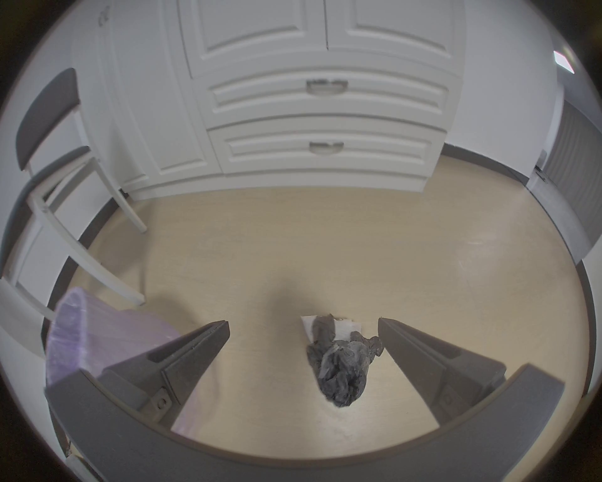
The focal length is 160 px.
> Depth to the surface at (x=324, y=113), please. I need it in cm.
39
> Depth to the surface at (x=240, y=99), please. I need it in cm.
36
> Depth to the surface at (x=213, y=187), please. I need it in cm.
65
